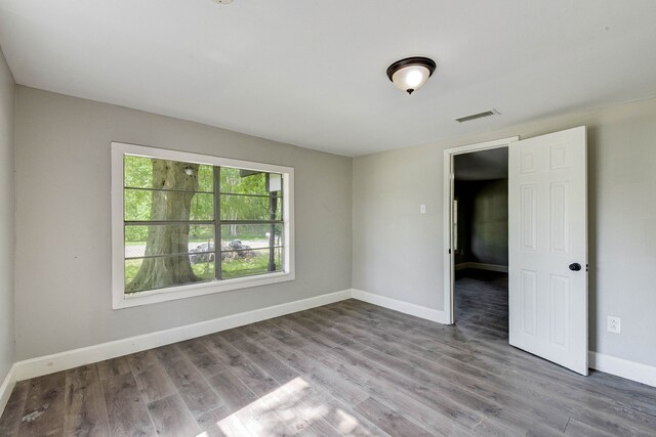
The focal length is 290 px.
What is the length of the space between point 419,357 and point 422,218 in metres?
1.86

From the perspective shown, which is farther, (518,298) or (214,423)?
(518,298)

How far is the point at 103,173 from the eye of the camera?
273cm

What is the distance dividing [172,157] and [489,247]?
7.59 meters

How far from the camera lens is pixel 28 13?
1.54m

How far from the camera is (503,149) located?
426 centimetres

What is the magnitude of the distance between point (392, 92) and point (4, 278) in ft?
10.6

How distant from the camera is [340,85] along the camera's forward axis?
232 cm

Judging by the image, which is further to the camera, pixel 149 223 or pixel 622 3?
pixel 149 223

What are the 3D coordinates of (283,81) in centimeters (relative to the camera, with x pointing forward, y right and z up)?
(227, -35, 107)

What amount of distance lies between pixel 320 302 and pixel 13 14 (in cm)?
410

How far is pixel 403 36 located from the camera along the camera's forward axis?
5.55ft

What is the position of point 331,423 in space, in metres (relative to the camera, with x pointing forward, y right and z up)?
(1.92, 0.02, -1.35)

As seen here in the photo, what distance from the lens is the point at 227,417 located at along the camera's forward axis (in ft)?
6.46

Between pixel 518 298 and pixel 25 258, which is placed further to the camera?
pixel 518 298

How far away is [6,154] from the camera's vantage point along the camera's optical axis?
2.10m

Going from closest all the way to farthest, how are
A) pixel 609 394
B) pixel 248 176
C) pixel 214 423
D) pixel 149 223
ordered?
pixel 214 423, pixel 609 394, pixel 149 223, pixel 248 176

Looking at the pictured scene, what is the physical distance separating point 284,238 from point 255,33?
2.87m

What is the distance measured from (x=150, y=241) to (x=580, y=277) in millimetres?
4185

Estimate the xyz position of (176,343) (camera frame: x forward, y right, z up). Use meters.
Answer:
(3.10, -1.61, -1.33)

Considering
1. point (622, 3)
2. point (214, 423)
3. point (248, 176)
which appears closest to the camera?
point (622, 3)

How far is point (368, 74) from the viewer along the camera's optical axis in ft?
7.02

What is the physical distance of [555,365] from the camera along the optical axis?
2695 millimetres
